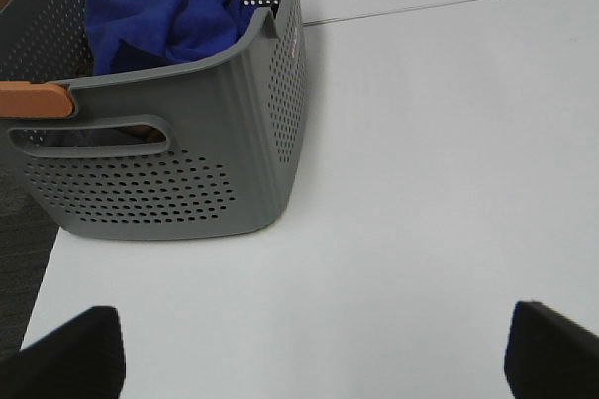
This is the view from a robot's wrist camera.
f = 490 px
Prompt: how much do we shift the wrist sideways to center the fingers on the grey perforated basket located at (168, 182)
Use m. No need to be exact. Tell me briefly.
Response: Just about 0.11 m left.

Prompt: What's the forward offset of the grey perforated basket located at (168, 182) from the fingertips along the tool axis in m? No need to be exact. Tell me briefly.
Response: Around 0.28 m forward.

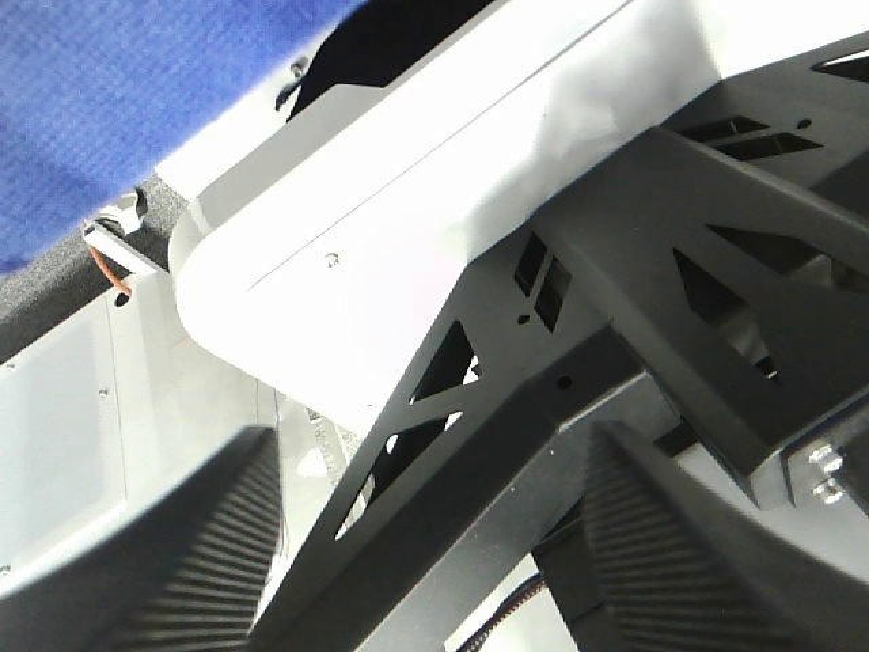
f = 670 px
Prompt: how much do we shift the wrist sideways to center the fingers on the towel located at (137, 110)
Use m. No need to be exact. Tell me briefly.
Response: Just about 0.04 m left.

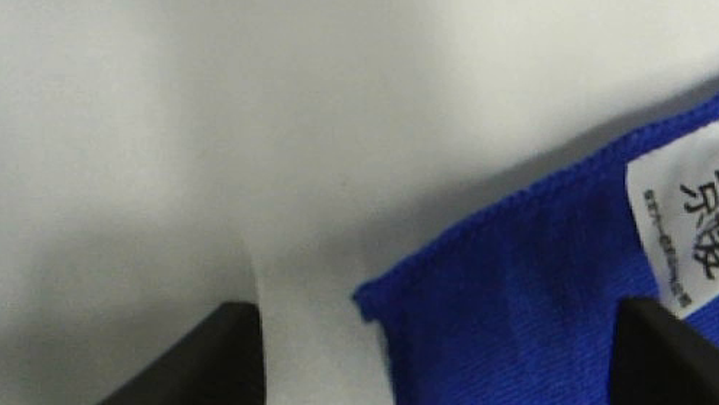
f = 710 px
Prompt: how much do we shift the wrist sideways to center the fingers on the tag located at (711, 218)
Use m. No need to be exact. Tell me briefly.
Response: Just about 0.05 m right.

